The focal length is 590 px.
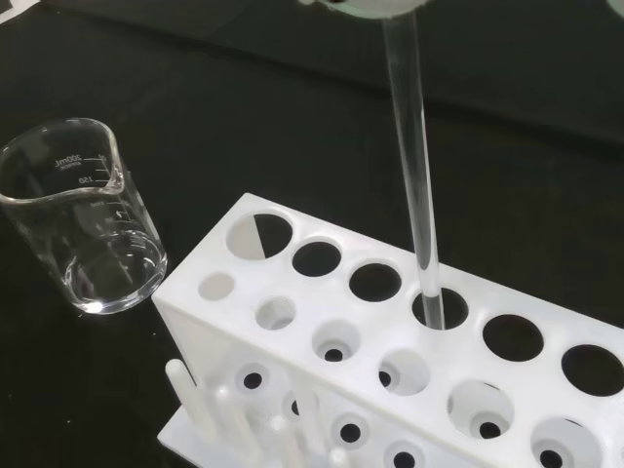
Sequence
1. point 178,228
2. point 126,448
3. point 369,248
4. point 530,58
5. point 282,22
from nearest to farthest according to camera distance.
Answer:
point 369,248, point 126,448, point 178,228, point 530,58, point 282,22

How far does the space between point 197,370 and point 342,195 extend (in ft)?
0.553

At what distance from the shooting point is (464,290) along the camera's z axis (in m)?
0.242

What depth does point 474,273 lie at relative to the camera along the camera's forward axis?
1.172 ft

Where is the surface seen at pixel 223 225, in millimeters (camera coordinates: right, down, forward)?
(-43, -4, 283)

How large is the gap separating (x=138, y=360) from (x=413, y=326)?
181mm

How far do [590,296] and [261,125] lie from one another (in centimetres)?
27.4

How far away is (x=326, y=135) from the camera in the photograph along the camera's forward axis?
0.463 metres

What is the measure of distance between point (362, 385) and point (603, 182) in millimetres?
262

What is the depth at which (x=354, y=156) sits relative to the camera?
0.442 meters

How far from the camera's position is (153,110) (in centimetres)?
51.2

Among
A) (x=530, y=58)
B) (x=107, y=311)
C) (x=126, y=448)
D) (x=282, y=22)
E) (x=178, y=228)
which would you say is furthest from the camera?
(x=282, y=22)

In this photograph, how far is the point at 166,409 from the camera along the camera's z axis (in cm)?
31.9

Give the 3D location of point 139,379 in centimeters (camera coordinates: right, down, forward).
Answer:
(-9.7, 8.1, 33.4)

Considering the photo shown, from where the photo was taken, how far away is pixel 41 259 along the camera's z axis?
33.9cm

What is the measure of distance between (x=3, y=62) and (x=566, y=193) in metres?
0.537

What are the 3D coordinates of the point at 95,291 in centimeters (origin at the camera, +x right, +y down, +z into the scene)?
(-13.6, 3.5, 37.2)

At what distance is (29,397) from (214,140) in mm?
230

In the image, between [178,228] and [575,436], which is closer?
[575,436]

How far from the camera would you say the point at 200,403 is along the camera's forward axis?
0.275 metres

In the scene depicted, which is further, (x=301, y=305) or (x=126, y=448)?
(x=126, y=448)

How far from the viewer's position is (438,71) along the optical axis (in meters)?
0.503

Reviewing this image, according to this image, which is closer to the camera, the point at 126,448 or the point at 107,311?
the point at 126,448
